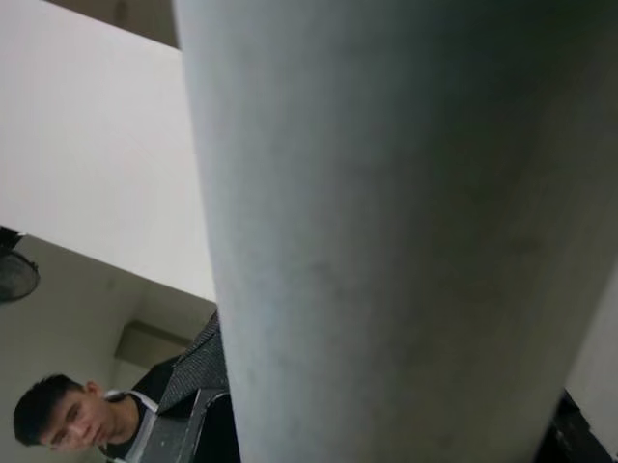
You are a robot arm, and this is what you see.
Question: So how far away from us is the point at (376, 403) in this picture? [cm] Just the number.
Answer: 6.9

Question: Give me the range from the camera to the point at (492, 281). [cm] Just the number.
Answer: 6.2

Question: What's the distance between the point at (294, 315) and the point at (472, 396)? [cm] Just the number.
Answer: 3.5

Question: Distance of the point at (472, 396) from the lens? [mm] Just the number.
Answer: 69

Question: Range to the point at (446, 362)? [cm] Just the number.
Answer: 6.6

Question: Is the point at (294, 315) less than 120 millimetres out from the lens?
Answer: yes

